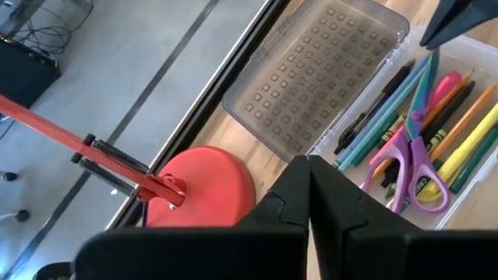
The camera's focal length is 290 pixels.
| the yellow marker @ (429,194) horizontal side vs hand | right |
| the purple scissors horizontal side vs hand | right |
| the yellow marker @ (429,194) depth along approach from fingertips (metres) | 0.144 |
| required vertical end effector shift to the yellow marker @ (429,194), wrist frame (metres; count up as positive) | -0.108 |
